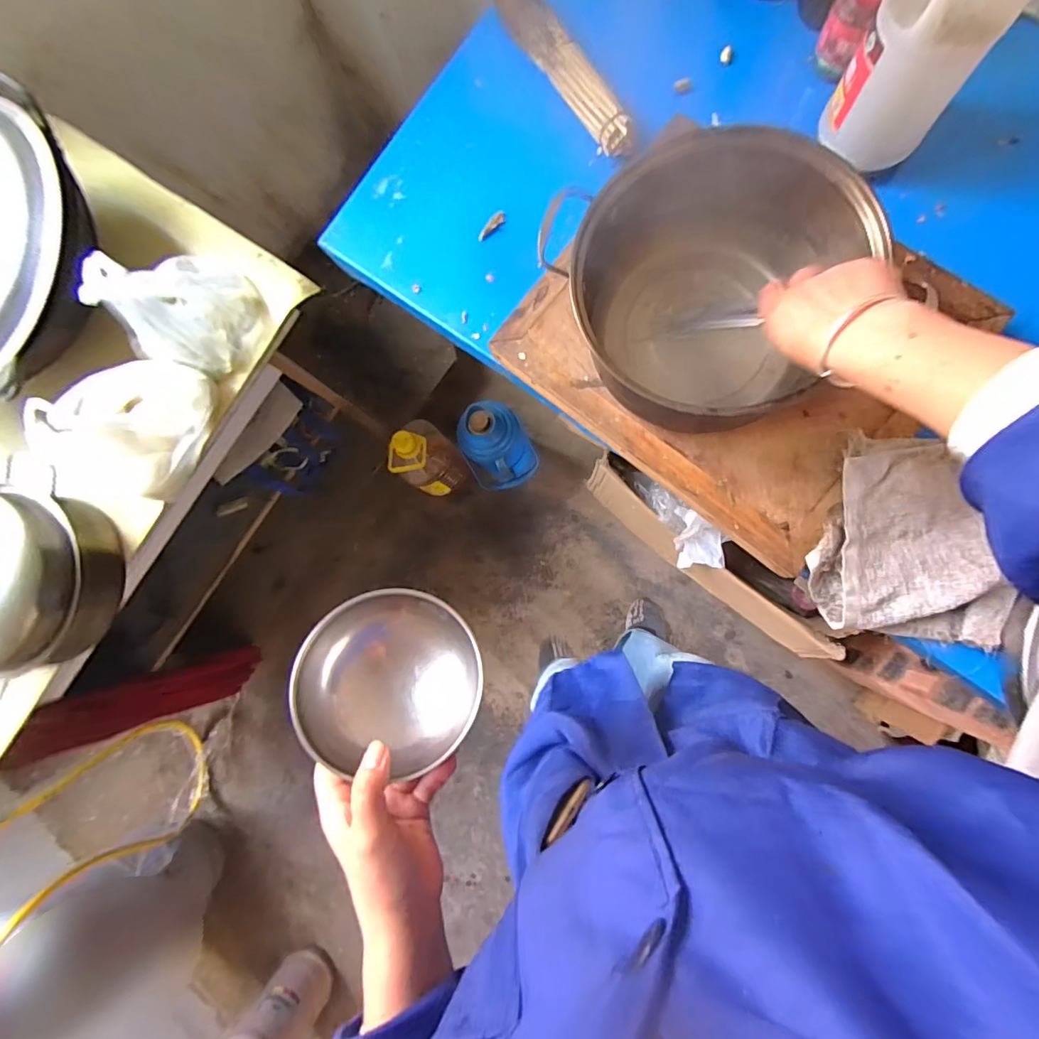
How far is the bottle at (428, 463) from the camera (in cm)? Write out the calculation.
Edges: (391, 436), (464, 484)
True span ≈ 22.6 cm
Apparent span = √((464 − 391)² + (484 − 436)²) = 87 px
Focal length ≈ 500 px
Depth = focal length × true span / apparent span = 500 × 22.6 / 87 = 129.9 cm
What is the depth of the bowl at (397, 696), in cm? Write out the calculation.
Edges: (288, 685), (483, 685)
True span ≈ 15.8 cm
Apparent span = 483 − 288 = 195 px
Depth = focal length × true span / apparent span = 500 × 15.8 / 195 = 40.5 cm
